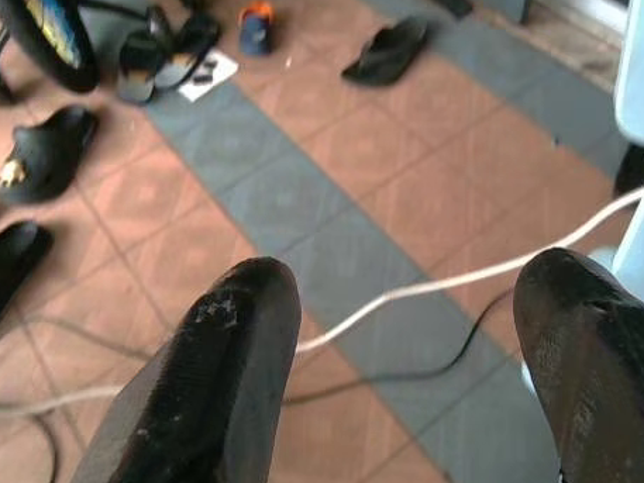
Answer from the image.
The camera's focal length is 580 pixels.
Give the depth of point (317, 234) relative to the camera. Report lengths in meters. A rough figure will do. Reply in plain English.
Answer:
The z-distance from the camera to point (317, 234) is 1.01 m.
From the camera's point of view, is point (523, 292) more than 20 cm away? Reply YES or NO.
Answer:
NO.
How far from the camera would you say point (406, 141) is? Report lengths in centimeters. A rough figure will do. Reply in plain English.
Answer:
The estimated depth of point (406, 141) from the camera is 108 cm.
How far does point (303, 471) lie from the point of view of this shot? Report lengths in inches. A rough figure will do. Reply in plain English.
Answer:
From the viewpoint of this photo, point (303, 471) is 32 in away.
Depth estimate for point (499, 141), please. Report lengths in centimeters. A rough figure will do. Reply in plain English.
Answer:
The distance from the camera to point (499, 141) is 105 cm.
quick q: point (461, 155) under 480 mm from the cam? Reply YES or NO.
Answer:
NO.
